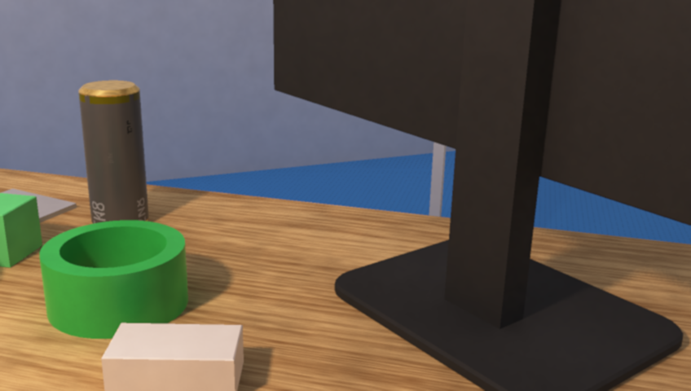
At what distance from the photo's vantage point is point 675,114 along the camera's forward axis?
0.42 metres

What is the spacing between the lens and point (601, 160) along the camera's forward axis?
0.46 m

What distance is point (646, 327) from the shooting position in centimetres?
52.9

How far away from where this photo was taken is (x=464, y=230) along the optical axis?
1.746 ft

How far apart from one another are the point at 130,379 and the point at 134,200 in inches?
10.81

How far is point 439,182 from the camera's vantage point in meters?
2.18

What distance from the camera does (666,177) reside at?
0.43 metres

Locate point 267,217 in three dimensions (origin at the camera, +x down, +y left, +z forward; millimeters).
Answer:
(21, 77, 742)

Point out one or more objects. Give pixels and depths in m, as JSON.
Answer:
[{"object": "can", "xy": [114, 151], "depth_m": 0.668}, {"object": "block", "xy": [173, 358], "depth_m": 0.444}]

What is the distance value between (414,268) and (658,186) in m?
0.23

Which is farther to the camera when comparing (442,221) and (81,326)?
(442,221)

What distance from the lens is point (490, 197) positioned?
1.658 ft

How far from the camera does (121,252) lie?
23.29 inches

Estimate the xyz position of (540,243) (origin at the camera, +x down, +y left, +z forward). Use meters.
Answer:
(0.044, -0.182, 0.695)

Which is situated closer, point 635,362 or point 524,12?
point 524,12

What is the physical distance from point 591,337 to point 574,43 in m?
0.20

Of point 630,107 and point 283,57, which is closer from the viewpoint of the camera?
point 630,107

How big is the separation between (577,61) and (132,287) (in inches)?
12.92
